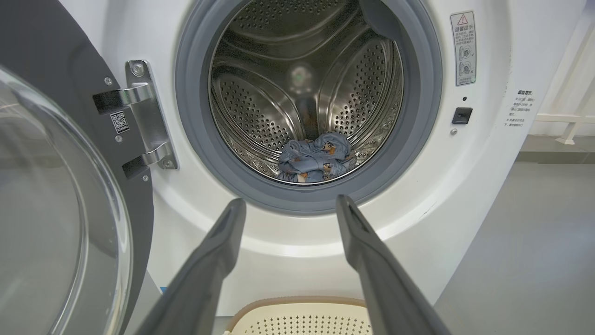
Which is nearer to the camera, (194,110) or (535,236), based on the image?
(194,110)

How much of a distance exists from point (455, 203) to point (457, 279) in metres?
0.38

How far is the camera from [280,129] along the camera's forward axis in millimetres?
615

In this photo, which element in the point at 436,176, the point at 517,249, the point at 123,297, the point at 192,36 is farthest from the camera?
the point at 517,249

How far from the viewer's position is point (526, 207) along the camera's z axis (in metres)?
0.82

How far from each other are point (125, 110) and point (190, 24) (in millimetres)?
111

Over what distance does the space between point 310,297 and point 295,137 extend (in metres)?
0.38

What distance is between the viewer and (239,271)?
394 mm

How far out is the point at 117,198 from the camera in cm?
16.1

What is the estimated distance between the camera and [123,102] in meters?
0.23

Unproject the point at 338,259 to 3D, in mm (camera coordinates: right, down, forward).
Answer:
(72, 166, 387)

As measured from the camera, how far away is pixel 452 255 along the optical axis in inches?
15.39

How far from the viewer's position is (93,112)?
7.66 inches

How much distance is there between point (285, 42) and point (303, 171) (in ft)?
1.01

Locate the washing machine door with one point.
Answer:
(51,204)

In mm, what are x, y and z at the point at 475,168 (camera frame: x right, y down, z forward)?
(246, 8, 304)

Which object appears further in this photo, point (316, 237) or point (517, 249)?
point (517, 249)

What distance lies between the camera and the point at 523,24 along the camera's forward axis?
22.1 cm
